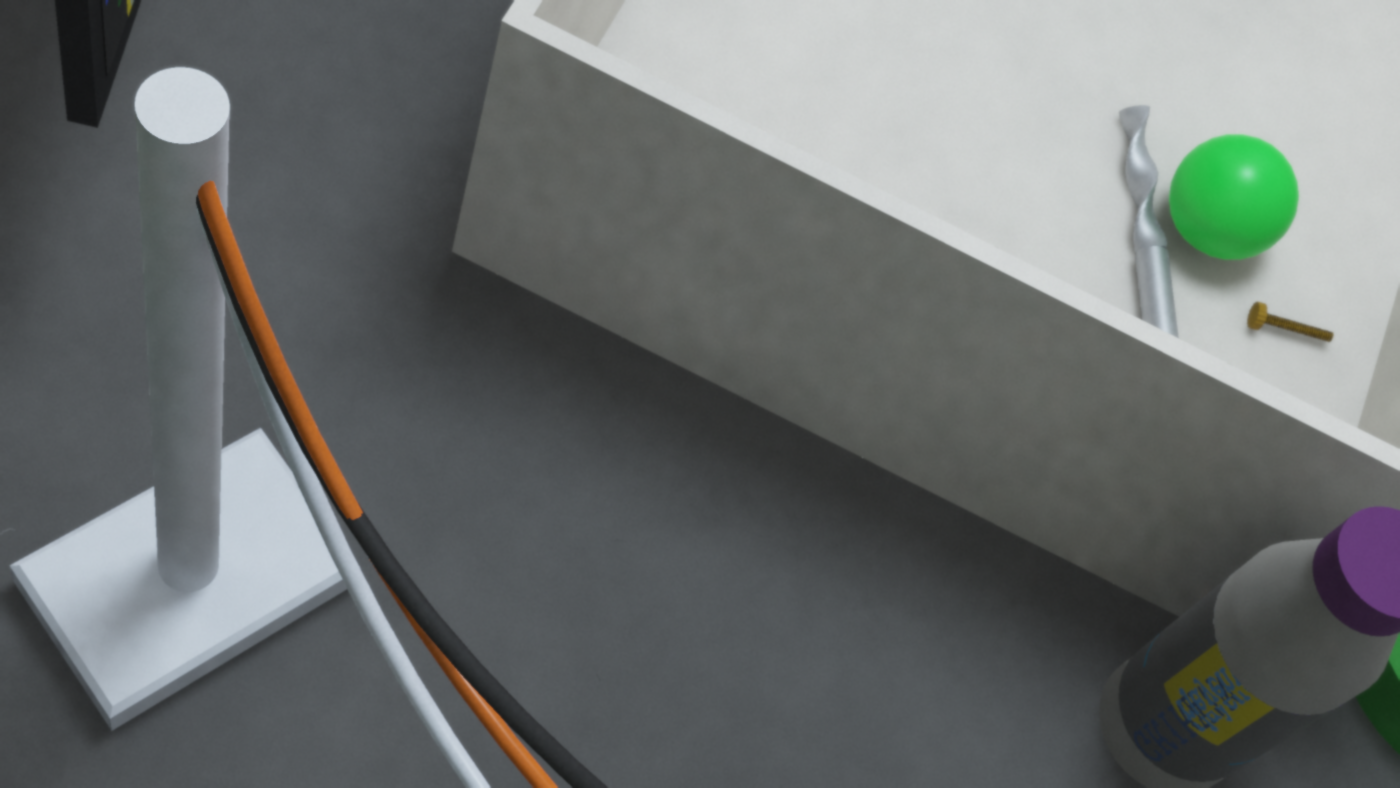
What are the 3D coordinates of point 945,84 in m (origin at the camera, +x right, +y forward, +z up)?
(0.086, 0.701, 0.109)

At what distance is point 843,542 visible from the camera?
61.5 centimetres

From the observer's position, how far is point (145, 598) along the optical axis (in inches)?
21.39

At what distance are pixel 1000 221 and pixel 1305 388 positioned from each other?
0.12 metres

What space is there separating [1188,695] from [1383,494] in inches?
3.02

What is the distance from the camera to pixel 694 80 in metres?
0.68

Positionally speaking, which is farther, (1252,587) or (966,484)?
(966,484)

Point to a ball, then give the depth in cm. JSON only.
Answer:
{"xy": [1234, 196], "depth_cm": 65.9}

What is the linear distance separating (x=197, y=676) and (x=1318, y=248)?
0.41 meters

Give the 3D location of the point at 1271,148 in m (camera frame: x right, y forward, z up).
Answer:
(0.192, 0.668, 0.082)

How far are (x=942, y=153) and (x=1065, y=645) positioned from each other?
17.8 centimetres

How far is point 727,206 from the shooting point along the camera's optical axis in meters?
0.55

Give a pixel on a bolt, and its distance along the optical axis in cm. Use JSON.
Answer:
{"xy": [1264, 317], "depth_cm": 67.5}

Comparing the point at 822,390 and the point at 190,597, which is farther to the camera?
the point at 822,390

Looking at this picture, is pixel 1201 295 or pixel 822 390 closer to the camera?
pixel 822 390

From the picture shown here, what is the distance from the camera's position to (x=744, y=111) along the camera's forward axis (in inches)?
26.65

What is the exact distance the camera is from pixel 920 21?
0.71 m

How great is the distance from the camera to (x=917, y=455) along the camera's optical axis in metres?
0.61

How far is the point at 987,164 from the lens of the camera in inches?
27.15
